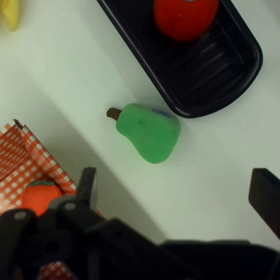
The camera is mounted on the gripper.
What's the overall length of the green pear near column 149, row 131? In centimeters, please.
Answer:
8.1
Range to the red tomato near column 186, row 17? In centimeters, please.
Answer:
33.9
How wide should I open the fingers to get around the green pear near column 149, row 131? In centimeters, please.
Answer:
5.5
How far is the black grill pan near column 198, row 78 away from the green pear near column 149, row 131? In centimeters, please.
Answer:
12.4
